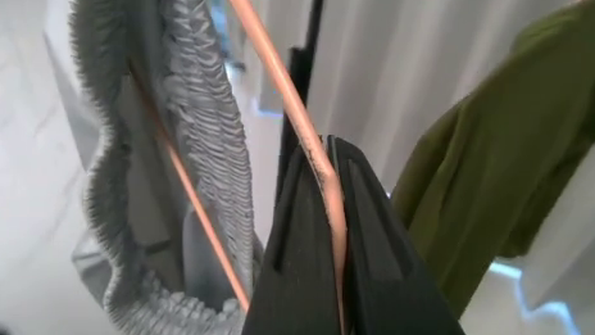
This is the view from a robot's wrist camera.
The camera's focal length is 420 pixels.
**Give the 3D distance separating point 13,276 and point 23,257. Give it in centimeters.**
About 6.4 cm

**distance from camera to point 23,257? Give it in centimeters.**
About 116.3 cm

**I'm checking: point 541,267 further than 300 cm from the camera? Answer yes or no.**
No

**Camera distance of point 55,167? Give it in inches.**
About 56.4 in

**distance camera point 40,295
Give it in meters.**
About 1.088 m

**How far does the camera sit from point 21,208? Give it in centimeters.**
About 128.4 cm

